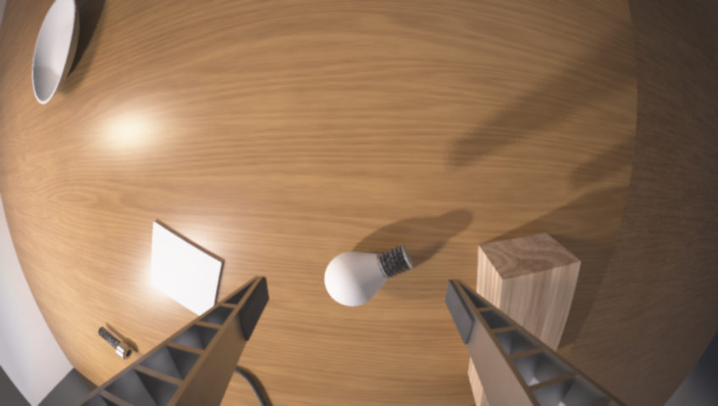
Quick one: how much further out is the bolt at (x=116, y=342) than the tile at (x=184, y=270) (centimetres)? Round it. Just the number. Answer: 5
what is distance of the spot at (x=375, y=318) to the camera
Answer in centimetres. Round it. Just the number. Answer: 20
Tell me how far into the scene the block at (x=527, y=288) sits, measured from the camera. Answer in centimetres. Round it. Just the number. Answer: 13
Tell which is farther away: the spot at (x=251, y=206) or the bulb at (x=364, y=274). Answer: spot at (x=251, y=206)
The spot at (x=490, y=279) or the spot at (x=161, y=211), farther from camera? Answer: spot at (x=161, y=211)
